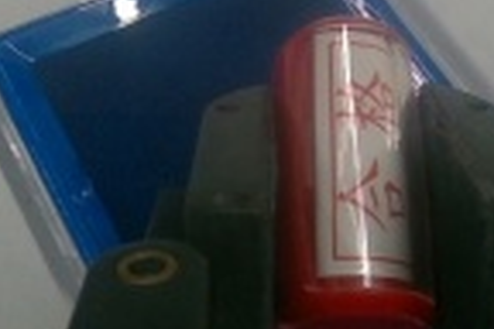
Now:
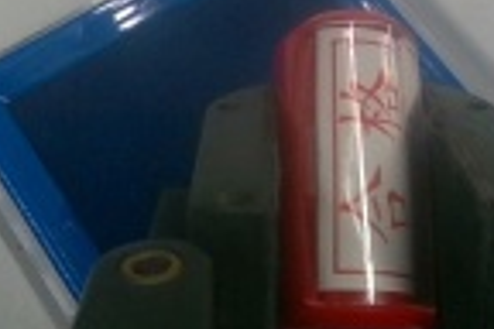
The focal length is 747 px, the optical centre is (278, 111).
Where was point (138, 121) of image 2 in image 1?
[149, 91]
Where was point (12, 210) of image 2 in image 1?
[25, 157]
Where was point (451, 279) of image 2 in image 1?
on the gripper
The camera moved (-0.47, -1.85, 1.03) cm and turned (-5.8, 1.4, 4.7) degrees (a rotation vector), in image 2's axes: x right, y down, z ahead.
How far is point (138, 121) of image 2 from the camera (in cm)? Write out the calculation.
Same point in image 1: (149, 91)
Lens distortion: small
Corrected for the turn = (149, 91) rotated by (5.8, -1.4, -4.7) degrees = (125, 26)
Parallax in y = 26 - 121 = -95 px
Pixels from centre = 26 - 111 = -85 px
Depth = (focal length * move down - pixels from centre * move ahead) / parallax = (747 * (-1.85) - (-85) * 1.03) / (-95) = (-1381.95 - (-87.55)) / (-95) = -1294.4 / (-95) = 13.6 cm
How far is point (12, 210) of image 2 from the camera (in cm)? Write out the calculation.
Same point in image 1: (25, 157)
Lens distortion: small
Corrected for the turn = (25, 157) rotated by (5.8, -1.4, -4.7) degrees = (7, 103)
Parallax in y = 103 - 210 = -107 px
Pixels from centre = 103 - 111 = -8 px
Depth = (focal length * move down - pixels from centre * move ahead) / parallax = (747 * (-1.85) - (-8) * 1.03) / (-107) = (-1381.95 - (-8.24)) / (-107) = -1373.71 / (-107) = 12.8 cm
